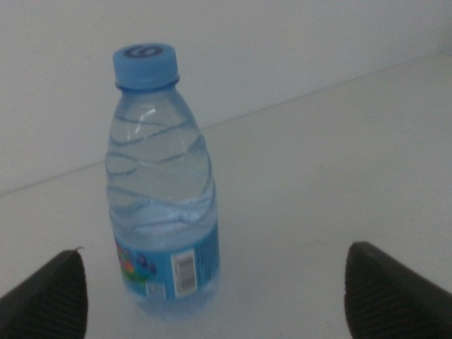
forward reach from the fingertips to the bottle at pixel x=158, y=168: 10.1 cm
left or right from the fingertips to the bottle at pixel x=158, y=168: left
